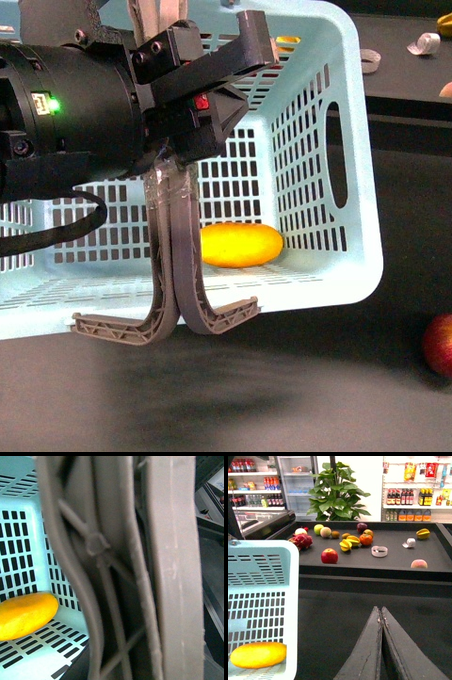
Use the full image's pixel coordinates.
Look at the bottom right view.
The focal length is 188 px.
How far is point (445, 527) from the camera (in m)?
1.376
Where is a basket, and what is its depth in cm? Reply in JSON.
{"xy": [252, 596], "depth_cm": 52.6}
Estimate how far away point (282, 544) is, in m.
0.404
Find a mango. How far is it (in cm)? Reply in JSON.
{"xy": [258, 655], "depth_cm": 40.1}
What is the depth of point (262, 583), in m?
0.518
